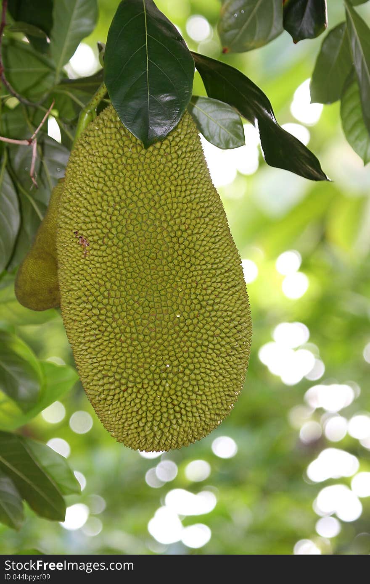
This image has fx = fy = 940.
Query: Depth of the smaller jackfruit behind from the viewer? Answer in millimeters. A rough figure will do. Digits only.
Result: 1109
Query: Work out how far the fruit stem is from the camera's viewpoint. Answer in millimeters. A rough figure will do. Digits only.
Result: 1052
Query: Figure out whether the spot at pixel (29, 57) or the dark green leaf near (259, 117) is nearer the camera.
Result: dark green leaf near (259, 117)
